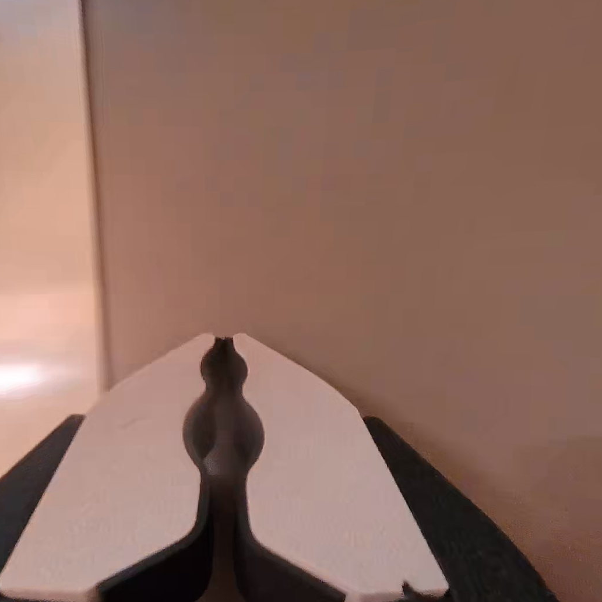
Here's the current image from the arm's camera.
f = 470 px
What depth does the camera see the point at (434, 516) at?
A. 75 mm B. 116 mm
A
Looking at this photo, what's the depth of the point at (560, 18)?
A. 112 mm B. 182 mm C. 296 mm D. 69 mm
B
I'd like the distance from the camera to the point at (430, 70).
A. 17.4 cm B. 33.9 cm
A
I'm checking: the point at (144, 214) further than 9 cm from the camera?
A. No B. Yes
B
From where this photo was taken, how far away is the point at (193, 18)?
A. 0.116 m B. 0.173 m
B
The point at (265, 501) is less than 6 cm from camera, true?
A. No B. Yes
A
